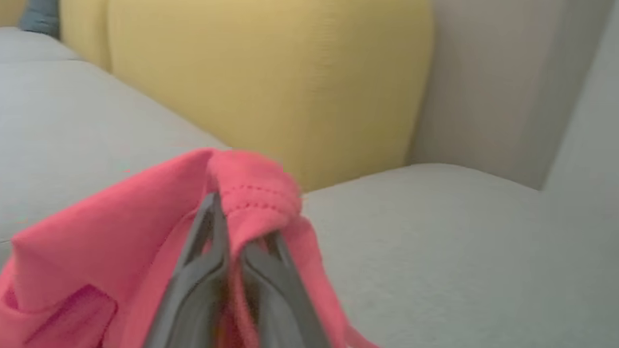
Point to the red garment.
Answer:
(96, 272)

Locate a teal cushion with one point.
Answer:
[43, 1]

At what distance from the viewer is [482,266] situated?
1.402 feet

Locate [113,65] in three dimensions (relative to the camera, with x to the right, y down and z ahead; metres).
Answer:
(-0.727, -0.411, 1.348)

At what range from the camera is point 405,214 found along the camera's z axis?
1.685 feet

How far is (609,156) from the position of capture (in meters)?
0.753

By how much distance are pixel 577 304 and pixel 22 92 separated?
3.600ft

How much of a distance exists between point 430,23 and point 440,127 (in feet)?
0.655

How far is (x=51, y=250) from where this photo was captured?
94 mm

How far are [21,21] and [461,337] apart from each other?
8.075 feet

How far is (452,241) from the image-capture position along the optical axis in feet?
1.526

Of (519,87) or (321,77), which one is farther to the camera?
(519,87)

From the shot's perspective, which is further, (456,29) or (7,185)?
(456,29)

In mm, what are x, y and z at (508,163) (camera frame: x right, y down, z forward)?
(343, -19, 756)

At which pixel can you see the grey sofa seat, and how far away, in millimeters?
(479, 288), 394 millimeters

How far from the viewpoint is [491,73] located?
735mm

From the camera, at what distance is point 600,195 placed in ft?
2.514

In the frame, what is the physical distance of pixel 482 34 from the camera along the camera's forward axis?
73.1 centimetres

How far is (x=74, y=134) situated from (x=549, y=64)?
2.624ft

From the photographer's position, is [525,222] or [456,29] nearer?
[525,222]
